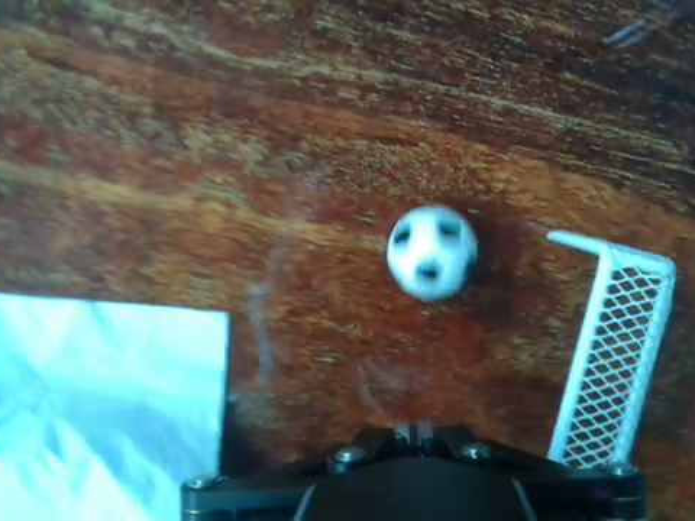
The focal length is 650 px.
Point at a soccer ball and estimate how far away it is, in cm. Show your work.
Pixel: (432, 239)
Edge pixels: (410, 294), (452, 210)
Apparent span = √((452 - 410)² + (294 - 210)²) = 94 px
Real span ≈ 3.7 cm
Distance = focal length · real span / apparent span = 650 · 3.7 / 94 = 25.6 cm
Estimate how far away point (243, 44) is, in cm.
25.6
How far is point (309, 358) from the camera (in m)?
0.275
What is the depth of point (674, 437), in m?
0.304
